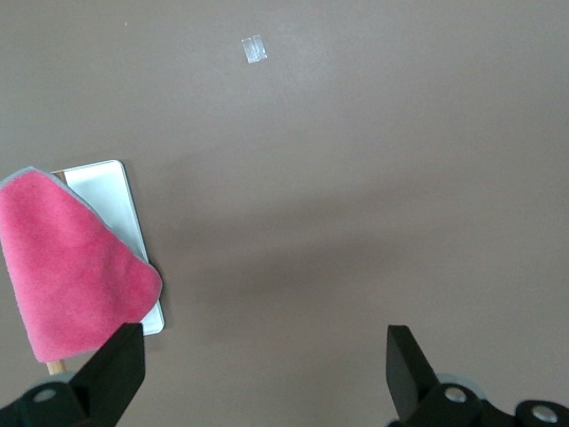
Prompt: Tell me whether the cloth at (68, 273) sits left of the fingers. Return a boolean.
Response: True

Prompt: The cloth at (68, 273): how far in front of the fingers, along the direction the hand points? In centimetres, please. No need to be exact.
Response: 26

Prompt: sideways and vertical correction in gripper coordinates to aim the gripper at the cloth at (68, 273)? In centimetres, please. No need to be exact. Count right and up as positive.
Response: -22, -6

